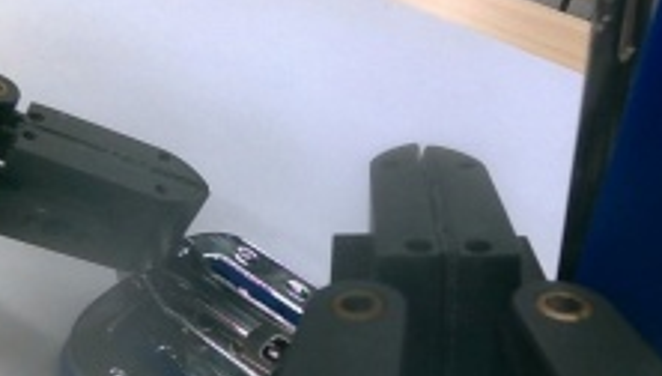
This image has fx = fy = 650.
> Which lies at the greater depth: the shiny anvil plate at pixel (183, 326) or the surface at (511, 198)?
The surface at (511, 198) is the more distant one.
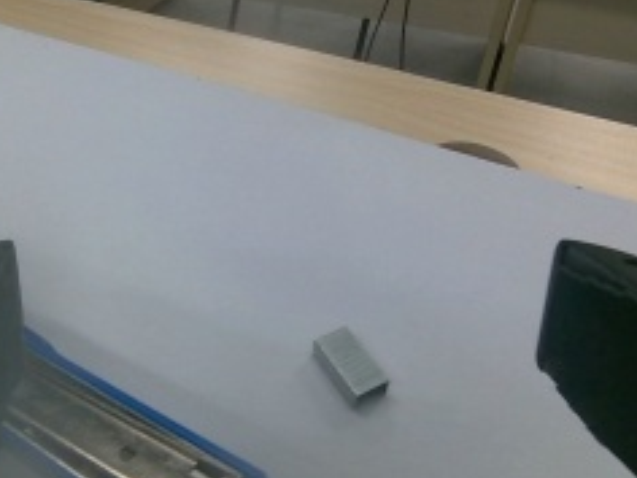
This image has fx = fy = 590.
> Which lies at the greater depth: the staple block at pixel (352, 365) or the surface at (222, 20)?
The surface at (222, 20) is the more distant one.
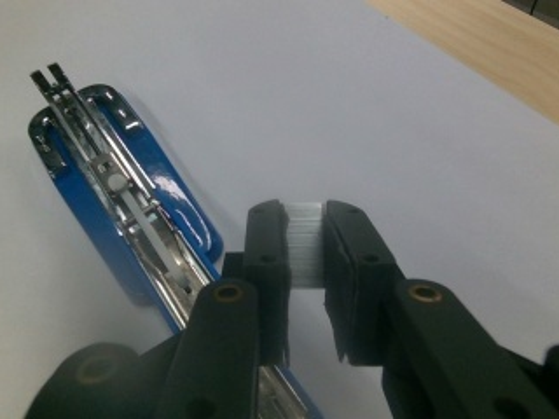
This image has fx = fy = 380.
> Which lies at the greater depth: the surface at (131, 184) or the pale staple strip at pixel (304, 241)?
The surface at (131, 184) is the more distant one.
